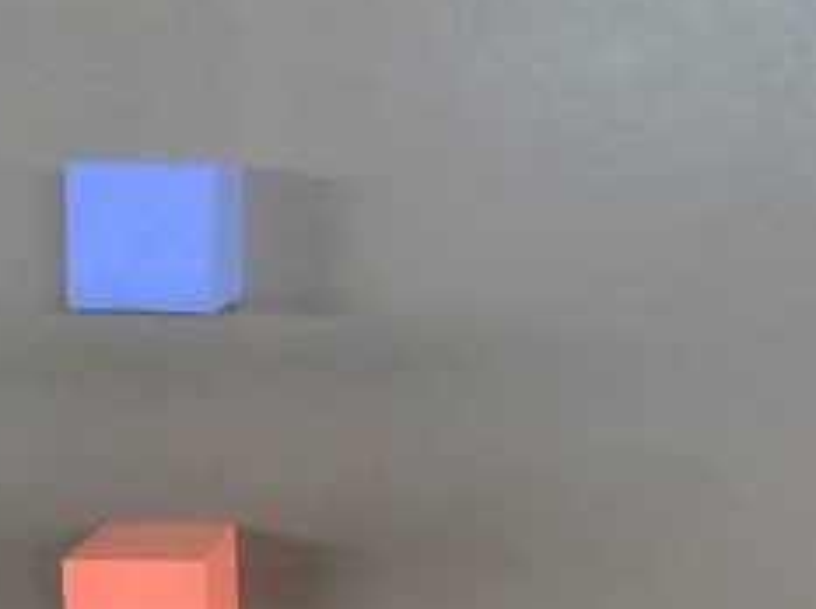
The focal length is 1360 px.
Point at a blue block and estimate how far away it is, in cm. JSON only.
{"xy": [159, 239], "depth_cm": 55.2}
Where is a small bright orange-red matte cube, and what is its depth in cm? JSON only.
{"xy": [148, 589], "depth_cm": 58.1}
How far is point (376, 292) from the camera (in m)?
0.616
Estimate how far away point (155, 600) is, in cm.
58.1
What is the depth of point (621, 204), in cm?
60.6
